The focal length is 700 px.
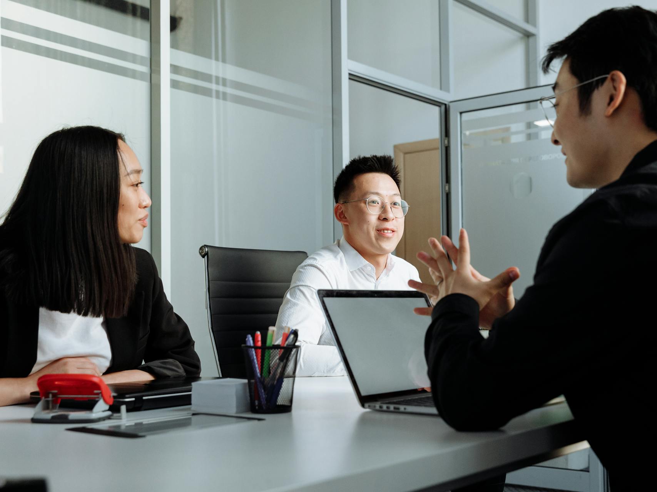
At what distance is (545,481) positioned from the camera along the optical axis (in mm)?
3307

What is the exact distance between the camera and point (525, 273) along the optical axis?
4592 mm

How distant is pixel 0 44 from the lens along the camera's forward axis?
8.82 feet

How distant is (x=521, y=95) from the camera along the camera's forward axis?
14.8ft

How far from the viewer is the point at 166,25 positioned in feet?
10.5

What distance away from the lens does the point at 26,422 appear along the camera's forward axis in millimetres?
1078

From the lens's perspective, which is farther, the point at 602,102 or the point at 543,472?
the point at 543,472

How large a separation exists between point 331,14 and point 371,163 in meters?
1.90

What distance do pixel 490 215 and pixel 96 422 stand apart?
13.2 ft

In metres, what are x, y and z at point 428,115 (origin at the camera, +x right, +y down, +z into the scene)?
(0.78, -1.02, 5.45)

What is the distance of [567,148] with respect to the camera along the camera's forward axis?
1070 mm

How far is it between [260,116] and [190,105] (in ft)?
1.50

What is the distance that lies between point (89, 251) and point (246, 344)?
629 mm

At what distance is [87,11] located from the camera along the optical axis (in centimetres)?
296

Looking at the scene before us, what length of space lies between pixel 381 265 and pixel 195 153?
1322mm

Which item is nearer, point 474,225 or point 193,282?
point 193,282

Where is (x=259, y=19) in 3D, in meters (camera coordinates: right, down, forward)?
(-0.36, -1.20, 3.69)

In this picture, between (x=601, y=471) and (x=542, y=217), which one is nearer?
(x=601, y=471)

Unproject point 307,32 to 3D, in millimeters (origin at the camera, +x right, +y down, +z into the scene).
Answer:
(-120, -1217, 3990)

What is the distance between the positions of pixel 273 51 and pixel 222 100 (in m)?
0.49

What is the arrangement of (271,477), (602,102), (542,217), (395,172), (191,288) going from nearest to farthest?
1. (271,477)
2. (602,102)
3. (395,172)
4. (191,288)
5. (542,217)

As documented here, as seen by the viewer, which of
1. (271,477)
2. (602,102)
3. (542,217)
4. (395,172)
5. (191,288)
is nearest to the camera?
(271,477)

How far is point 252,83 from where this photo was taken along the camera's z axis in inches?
144
